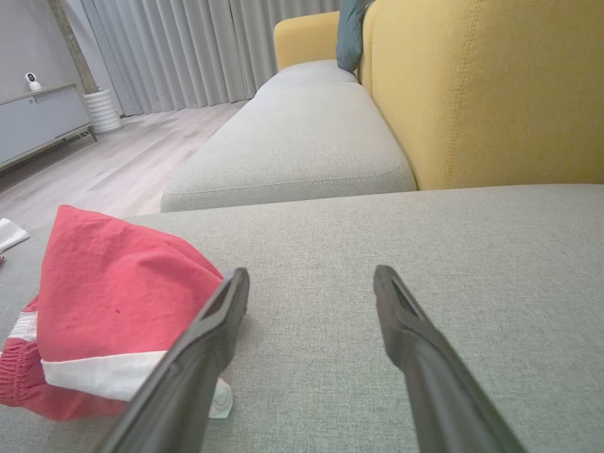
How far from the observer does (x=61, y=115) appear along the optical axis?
2552 millimetres

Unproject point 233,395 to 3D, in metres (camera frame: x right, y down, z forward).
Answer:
(-0.048, 0.119, 0.209)

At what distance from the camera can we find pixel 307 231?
374 millimetres

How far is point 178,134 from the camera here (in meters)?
2.67

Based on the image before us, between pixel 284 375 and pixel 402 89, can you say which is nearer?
pixel 284 375

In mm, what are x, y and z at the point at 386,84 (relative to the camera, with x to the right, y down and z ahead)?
(273, -455, 1026)

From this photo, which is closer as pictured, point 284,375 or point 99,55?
point 284,375

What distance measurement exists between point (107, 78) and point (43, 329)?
4.41 meters

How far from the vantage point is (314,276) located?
0.30 metres

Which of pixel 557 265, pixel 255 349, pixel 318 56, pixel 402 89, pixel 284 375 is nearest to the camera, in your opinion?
pixel 284 375

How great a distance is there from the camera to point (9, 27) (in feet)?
8.17

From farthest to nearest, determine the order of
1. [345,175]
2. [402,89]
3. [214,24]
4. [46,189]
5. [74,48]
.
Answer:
[214,24] > [74,48] > [46,189] > [402,89] > [345,175]

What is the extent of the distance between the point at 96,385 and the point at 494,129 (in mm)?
587

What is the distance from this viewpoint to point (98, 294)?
0.20 metres

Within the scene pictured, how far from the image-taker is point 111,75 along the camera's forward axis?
12.095 ft

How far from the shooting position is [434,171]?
0.59 metres

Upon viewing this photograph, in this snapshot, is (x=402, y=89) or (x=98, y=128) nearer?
(x=402, y=89)

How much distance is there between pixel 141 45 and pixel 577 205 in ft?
13.93

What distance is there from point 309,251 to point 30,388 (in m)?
0.25

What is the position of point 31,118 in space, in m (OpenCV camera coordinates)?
(-1.970, -0.787, 2.275)

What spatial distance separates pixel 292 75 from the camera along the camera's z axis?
6.416 ft

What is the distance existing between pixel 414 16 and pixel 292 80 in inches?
47.86

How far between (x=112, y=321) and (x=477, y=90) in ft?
1.80
